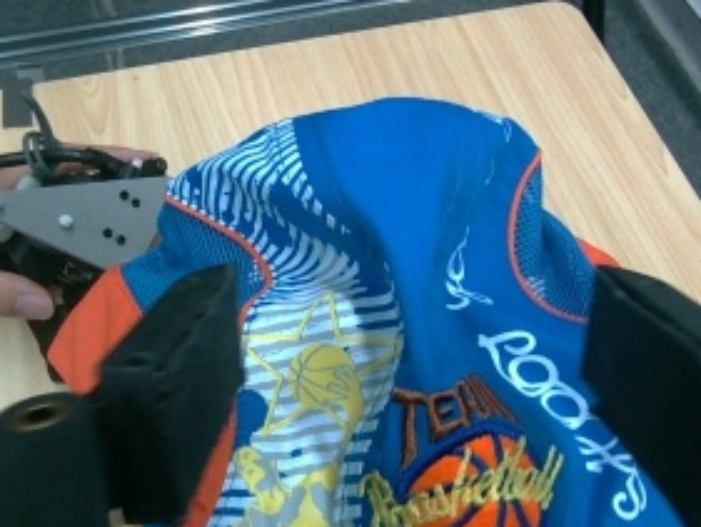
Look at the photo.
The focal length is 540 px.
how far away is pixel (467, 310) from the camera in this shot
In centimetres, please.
14.3

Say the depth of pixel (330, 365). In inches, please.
4.7

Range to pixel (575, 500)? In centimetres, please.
11.7

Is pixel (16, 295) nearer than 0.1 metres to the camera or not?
No

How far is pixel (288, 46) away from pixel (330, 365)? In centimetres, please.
42.2

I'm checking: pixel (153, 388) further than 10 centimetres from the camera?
No

